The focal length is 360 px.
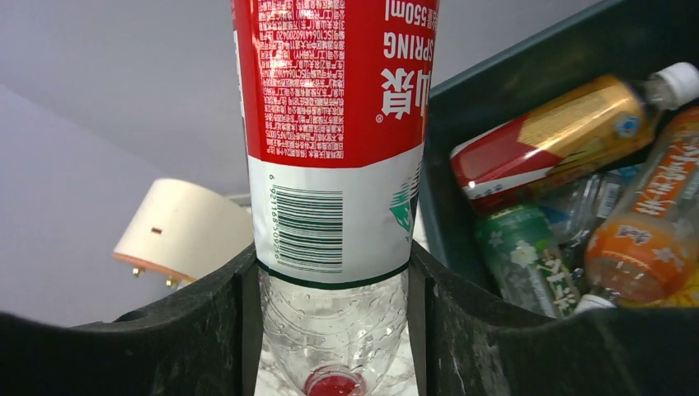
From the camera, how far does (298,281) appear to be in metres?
0.11

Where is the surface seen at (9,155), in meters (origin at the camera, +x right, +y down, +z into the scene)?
(-0.691, -0.091, 0.713)

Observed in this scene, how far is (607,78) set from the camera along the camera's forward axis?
10.85 inches

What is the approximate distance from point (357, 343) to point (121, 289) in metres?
0.95

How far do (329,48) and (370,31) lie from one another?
0.01m

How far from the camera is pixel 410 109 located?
0.318ft

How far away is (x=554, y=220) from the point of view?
330 mm

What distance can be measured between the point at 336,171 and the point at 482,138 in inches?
10.17

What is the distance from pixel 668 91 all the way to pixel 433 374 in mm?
298

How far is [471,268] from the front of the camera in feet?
0.91

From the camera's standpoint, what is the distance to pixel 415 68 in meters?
0.09

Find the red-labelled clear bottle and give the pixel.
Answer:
(334, 124)

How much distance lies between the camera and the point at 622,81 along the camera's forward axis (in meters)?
0.27

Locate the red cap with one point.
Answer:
[330,384]

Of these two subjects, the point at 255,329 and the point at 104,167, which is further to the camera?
the point at 104,167

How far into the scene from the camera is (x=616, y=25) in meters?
0.27

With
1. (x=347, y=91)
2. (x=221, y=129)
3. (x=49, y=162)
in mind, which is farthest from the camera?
(x=49, y=162)

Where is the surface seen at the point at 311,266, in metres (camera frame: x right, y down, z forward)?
(-0.012, 0.019, 0.105)

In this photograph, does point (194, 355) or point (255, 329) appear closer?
point (194, 355)
